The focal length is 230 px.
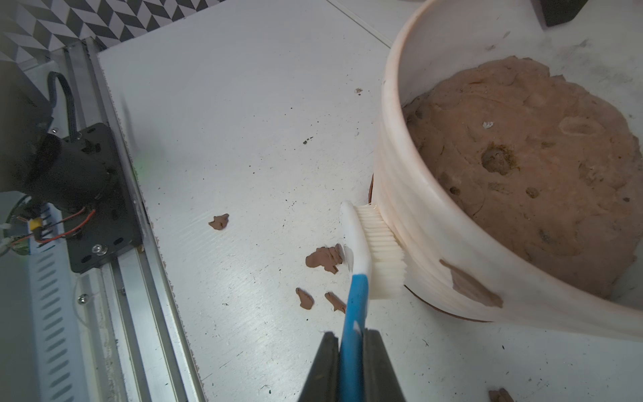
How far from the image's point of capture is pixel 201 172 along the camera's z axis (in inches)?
11.37

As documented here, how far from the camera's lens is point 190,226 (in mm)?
264

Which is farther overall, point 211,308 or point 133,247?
point 133,247

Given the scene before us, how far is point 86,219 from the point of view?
9.95 inches

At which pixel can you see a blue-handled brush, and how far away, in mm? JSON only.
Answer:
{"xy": [354, 296], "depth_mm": 94}

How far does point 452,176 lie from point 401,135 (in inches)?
2.77

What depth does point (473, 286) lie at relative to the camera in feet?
0.331

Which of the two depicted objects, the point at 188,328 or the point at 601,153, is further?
the point at 188,328

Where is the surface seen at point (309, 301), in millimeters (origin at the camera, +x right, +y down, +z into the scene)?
(-27, 89, 232)

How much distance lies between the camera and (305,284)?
0.239m

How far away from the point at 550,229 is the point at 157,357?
13.17 inches

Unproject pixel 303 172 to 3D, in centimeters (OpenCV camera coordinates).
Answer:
(-4.0, -4.3, 28.6)

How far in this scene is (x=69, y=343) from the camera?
8.75 inches

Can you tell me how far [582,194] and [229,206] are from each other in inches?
12.17

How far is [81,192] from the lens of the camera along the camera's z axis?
245 millimetres

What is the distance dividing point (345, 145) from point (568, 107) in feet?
0.675

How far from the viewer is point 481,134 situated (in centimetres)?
15.4

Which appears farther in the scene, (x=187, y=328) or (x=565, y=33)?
(x=187, y=328)
